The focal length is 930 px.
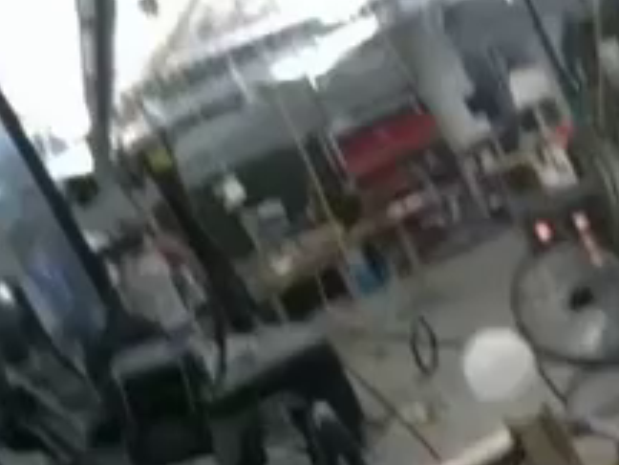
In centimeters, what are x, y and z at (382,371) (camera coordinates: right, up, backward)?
(34.8, -66.3, -435.5)

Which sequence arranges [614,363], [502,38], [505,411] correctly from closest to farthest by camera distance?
1. [505,411]
2. [614,363]
3. [502,38]

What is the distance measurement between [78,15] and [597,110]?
2.573 metres

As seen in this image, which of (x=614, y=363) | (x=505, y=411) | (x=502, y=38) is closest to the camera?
(x=505, y=411)

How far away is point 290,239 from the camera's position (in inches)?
186.45

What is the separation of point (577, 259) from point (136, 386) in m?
3.497

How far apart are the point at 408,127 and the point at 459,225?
55.1 centimetres

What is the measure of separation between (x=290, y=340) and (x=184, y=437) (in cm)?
73.1

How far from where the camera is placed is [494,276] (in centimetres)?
455.2

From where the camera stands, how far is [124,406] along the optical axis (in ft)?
2.010

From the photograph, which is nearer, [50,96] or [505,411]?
[505,411]

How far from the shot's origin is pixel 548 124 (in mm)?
4649

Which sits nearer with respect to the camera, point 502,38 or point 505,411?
point 505,411

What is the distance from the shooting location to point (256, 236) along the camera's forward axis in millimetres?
4744

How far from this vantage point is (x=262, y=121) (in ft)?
15.520

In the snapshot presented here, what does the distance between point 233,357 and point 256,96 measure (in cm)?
350.7

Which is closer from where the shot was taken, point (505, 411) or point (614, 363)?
point (505, 411)

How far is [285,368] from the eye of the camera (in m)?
1.285

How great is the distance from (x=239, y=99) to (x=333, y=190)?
65.5 centimetres

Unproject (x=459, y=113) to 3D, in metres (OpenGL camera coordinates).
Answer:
(0.750, 0.581, -4.674)

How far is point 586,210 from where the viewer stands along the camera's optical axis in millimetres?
4572

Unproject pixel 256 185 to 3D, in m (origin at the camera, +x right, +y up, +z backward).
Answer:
(-0.265, 0.229, -4.739)

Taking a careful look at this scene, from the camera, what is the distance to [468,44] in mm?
4664
